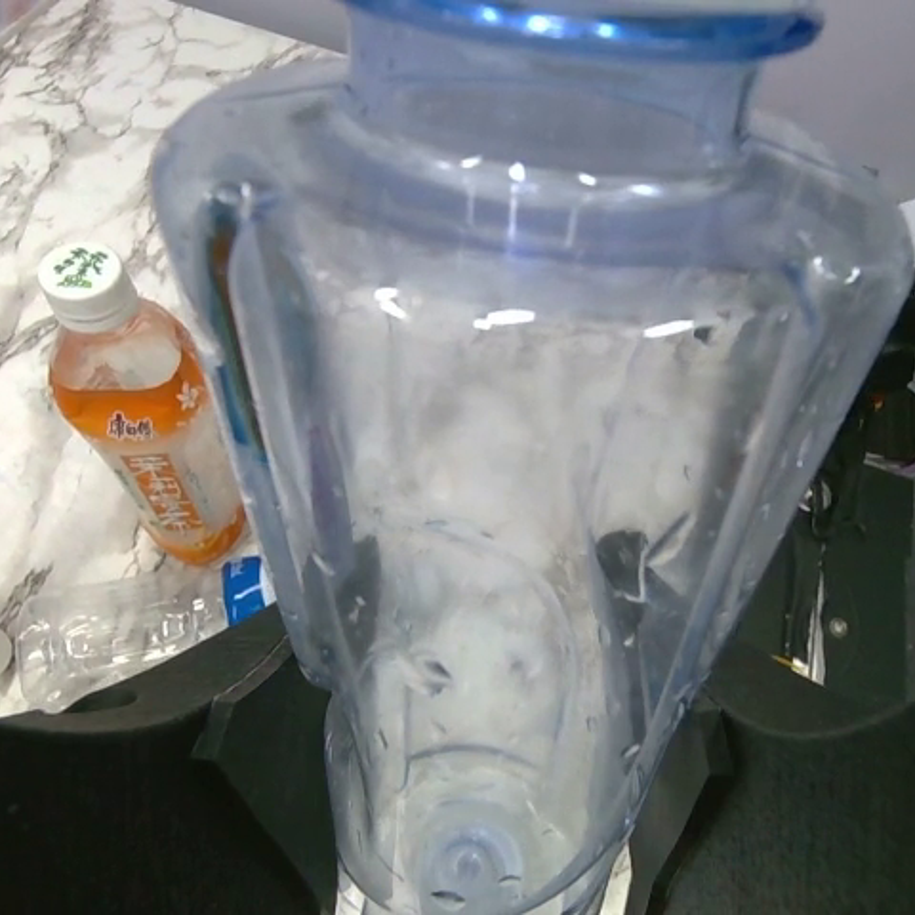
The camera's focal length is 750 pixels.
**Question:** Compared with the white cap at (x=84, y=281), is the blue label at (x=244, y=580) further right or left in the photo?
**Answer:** Right

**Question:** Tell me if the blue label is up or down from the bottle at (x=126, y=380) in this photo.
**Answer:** Down

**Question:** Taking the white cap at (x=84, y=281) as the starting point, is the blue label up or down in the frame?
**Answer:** Down

